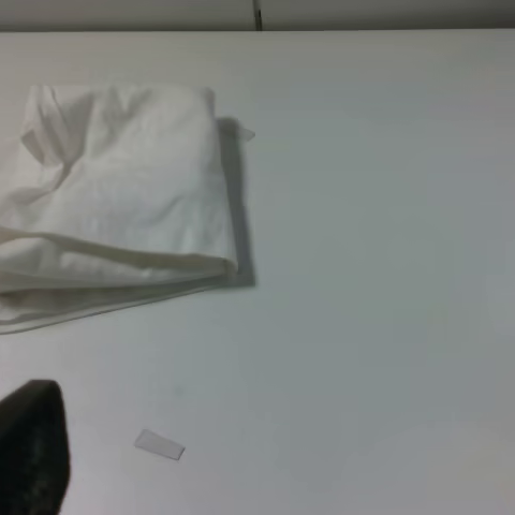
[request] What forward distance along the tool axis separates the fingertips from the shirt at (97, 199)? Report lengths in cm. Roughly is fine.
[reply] About 34 cm along the axis.
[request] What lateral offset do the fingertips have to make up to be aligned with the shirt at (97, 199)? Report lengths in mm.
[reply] Something like 138 mm to the left.
